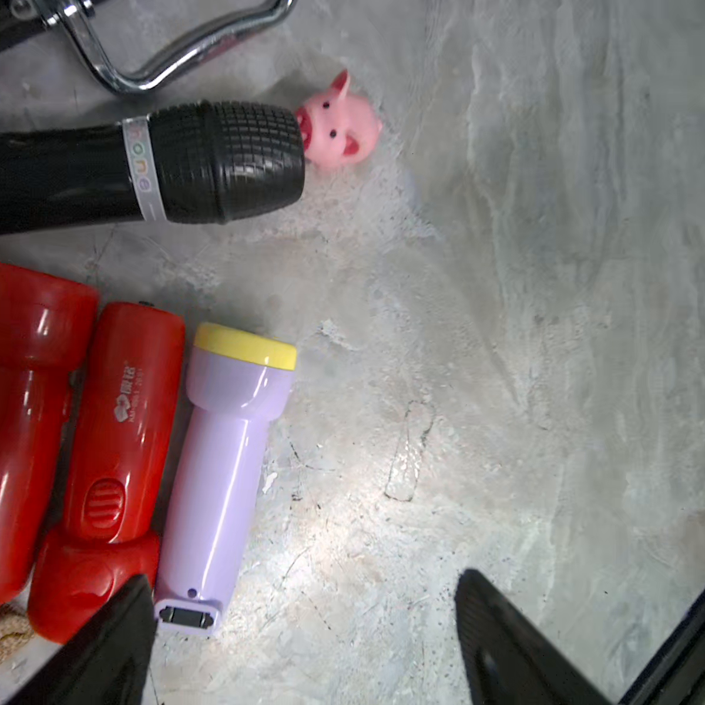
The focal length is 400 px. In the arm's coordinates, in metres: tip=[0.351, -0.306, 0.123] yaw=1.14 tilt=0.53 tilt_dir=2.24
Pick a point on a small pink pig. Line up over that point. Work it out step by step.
Small pink pig: pixel (340, 126)
Where the gripper would land: (256, 481)
Offset right in the image ≈ 0.037 m
Offset up in the image ≈ 0.148 m
Image right, in the arm's axes = (cos(yaw), sin(yaw)) = (cos(1.14), sin(1.14)) = (0.418, 0.909)
Image up, in the arm's axes = (-sin(yaw), cos(yaw)) = (-0.909, 0.418)
Move = offset right × image right + offset up × image up = 0.037 × (0.418, 0.909) + 0.148 × (-0.909, 0.418) = (-0.119, 0.095) m
Goal = tip + move = (0.351, -0.306) + (-0.119, 0.095) = (0.232, -0.211) m
Length of the move = √((-0.119)² + 0.095²) = 0.152 m
Lined up to begin with (within 0.02 m)? 0.152 ≥ 0.02, so no
